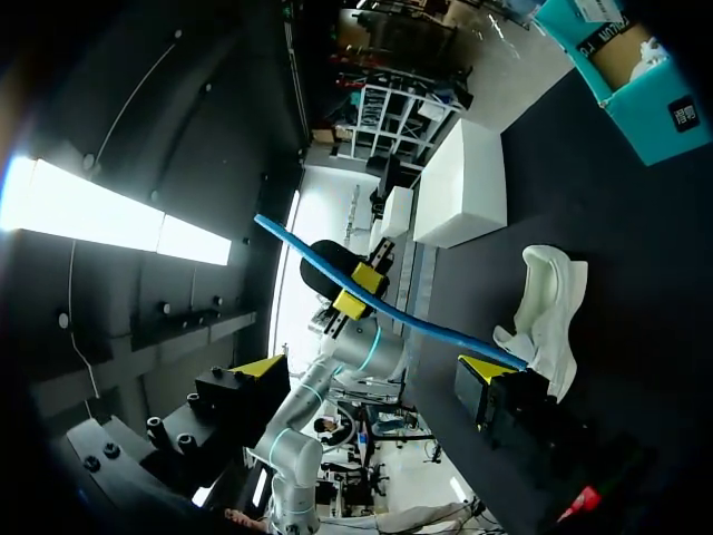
[request] Is it more than 0.6 metres from the camera to pixel 439,256?
[reply] yes
[request] Estimate the camera's range to pixel 467,180.
[reply] Approximately 0.50 metres.
[request] Which one is farther, camera-wise: pixel 298,287 or pixel 387,186?
[reply] Pixel 298,287 is farther.
[request] How far is pixel 562,348 from me, looking through this camera?
[reply] It's 0.26 metres away.
[request] Of the two, pixel 420,272 and pixel 303,104, which one is farther back?
[reply] Pixel 303,104, I'd say.
[request] how far pixel 467,180 from pixel 562,348
[reply] About 0.42 metres.
